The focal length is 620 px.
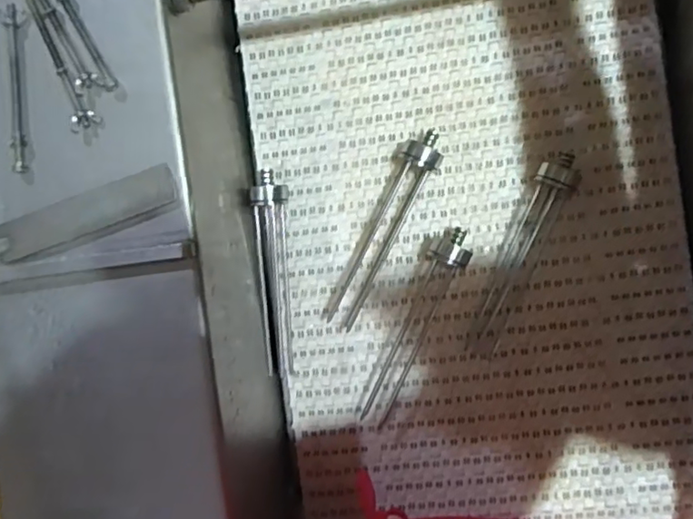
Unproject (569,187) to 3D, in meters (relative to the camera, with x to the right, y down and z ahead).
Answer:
(0.192, -0.062, 0.533)

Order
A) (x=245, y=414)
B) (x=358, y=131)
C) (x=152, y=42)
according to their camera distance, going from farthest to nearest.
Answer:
(x=358, y=131)
(x=245, y=414)
(x=152, y=42)

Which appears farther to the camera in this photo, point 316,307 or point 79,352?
point 316,307

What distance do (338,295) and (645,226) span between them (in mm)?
289

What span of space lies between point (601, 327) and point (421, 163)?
22.3cm

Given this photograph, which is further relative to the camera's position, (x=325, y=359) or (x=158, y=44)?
(x=325, y=359)

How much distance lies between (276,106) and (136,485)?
0.360 metres

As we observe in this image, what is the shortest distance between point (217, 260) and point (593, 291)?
339 mm

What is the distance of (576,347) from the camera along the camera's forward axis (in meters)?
0.569

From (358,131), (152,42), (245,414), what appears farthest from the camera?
(358,131)

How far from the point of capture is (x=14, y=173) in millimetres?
469

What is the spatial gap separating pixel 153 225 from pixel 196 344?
94mm

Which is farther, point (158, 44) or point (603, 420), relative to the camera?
point (603, 420)

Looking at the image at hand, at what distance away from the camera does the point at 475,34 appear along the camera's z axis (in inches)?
22.67

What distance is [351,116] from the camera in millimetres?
594

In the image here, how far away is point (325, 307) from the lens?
0.602 m

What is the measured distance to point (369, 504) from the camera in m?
0.535

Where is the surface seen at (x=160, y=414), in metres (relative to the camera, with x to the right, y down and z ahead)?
(-0.139, 0.116, 0.461)

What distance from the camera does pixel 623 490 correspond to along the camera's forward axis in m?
0.565

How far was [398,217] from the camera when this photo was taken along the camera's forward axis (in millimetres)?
586

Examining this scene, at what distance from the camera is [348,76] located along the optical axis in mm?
594

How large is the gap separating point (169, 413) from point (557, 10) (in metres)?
0.481

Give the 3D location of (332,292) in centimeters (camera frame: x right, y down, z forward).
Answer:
(-1.3, 3.2, 60.0)
